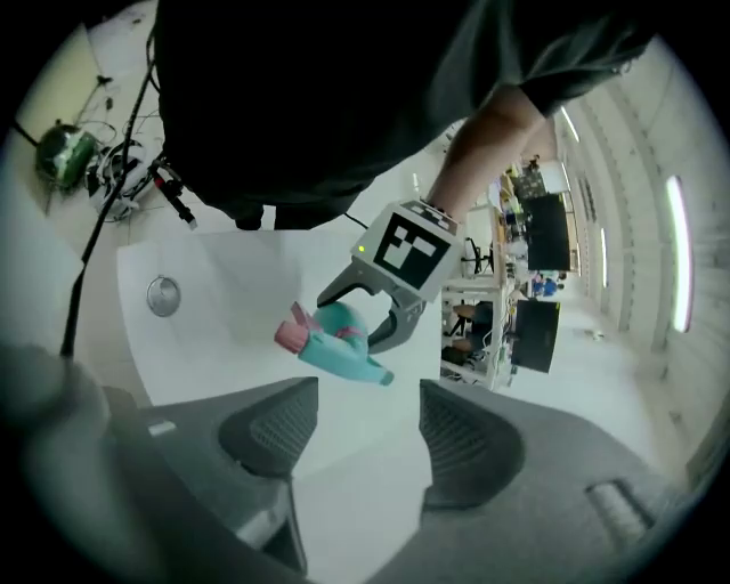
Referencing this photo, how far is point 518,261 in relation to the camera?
3.779 feet

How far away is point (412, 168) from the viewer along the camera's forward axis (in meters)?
1.734

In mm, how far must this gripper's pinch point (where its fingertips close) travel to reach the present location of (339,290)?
134

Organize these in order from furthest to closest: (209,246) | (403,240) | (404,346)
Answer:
(404,346) > (209,246) > (403,240)

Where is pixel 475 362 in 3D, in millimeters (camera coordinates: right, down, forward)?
(1151, 733, 1593)

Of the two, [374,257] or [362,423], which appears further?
[362,423]

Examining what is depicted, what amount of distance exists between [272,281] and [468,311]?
189.4cm

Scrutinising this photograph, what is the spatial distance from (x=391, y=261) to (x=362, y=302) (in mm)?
254

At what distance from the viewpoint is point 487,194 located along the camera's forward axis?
41.58 inches

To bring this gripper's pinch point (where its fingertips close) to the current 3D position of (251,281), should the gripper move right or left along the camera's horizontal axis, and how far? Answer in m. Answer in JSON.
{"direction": "left", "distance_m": 0.199}

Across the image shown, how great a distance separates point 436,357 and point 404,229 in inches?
23.47

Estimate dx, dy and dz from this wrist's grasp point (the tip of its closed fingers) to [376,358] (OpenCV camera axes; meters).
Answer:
(0.032, 0.120, 0.333)

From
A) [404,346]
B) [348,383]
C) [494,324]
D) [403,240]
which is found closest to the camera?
[403,240]

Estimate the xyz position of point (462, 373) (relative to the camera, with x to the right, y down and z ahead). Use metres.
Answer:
(0.963, 0.809, 1.520)

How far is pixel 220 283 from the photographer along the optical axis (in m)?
0.241

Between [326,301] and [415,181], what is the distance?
211.4 cm

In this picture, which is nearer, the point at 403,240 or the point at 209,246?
the point at 403,240

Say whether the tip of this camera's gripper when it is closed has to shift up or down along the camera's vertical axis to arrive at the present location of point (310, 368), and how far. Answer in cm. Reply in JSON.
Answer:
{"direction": "down", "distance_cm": 10.6}

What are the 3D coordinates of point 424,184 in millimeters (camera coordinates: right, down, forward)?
(702, -1340, 1835)

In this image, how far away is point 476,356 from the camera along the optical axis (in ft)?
5.533

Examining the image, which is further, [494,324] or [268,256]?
[494,324]

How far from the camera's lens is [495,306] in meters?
1.211

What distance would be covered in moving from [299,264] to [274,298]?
0.266 feet

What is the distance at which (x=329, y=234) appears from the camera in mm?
353

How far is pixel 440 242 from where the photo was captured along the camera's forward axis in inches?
5.16

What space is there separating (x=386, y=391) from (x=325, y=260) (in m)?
0.405

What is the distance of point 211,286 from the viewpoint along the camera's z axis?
233 millimetres
